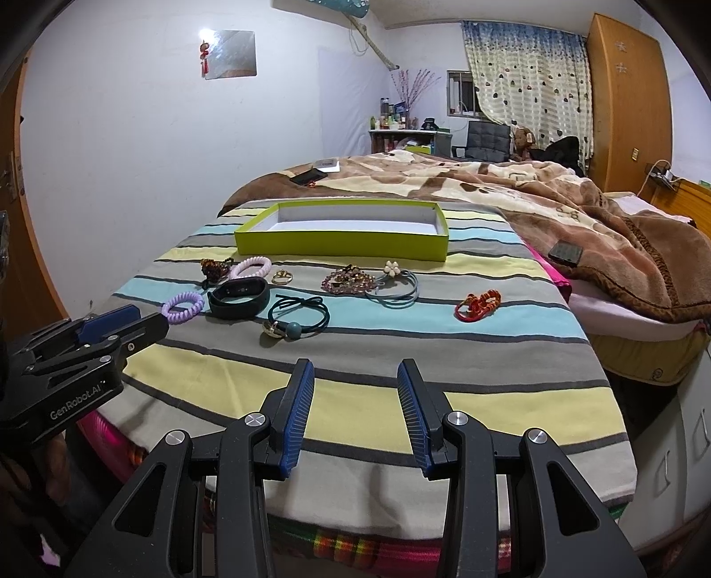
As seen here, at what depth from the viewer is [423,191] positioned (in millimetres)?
866

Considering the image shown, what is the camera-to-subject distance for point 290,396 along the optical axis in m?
0.091

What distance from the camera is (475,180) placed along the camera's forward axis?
100.3cm

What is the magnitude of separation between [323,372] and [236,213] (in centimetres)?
50.0

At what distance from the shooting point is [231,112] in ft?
4.325

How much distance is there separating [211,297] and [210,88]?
5.636 ft

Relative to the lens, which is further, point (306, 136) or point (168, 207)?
point (306, 136)

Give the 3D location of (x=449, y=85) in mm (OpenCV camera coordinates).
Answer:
(1001, -2215, 2066)

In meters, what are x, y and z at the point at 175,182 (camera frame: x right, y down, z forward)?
(-1.028, -0.673, 1.232)

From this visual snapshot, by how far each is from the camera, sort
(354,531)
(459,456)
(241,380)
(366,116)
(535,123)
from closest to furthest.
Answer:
(459,456)
(354,531)
(241,380)
(535,123)
(366,116)

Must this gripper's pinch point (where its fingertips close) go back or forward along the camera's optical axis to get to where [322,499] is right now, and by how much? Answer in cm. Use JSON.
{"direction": "back", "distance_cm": 2.1}

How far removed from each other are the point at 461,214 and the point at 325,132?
202.5cm

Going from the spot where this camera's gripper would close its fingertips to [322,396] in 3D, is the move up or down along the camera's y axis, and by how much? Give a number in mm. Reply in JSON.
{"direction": "down", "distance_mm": 25}

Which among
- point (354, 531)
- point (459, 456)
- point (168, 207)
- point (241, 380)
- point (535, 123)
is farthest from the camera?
point (535, 123)

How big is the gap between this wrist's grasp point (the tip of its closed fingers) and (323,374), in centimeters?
5.7

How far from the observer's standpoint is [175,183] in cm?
123.5

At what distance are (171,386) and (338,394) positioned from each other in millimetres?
129

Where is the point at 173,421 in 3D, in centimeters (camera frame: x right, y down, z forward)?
(-12.3, 8.4, 14.2)

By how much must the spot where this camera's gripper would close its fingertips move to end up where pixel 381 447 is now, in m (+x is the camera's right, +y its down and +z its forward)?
(0.015, 0.045, 0.005)

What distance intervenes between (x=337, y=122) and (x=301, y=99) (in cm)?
45.6

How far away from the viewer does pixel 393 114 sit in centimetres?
243.1

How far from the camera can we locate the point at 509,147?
1.920 m

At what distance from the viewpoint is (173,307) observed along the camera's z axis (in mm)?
261

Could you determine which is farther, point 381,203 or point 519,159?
point 519,159

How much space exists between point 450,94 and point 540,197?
2.164m

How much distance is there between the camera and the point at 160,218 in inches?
48.86

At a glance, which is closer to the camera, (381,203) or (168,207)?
(381,203)
